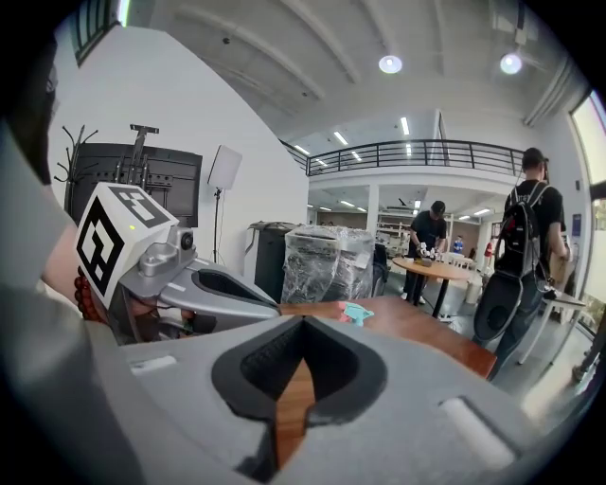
Say whether the spot at pixel (359, 278) sits closer to the lens than the spot at pixel (268, 250) does.
Yes
Along the viewing direction, how far away is the spot at pixel (272, 233)?
4.3 ft
What's the range from the camera to the spot at pixel (399, 143)?
9.5 ft
i need the depth for the spot at pixel (317, 195)
15.8 ft
